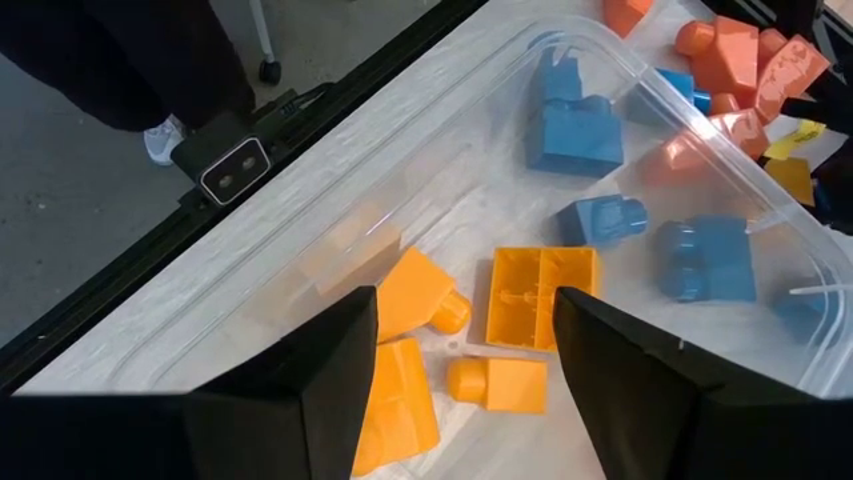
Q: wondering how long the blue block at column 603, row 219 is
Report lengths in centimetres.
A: 6.3
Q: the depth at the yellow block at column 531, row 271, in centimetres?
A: 27.9
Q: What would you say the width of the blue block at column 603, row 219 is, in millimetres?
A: 34
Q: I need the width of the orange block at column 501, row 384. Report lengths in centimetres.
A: 3.1
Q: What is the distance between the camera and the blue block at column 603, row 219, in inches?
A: 12.1
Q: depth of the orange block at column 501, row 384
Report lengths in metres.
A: 0.269
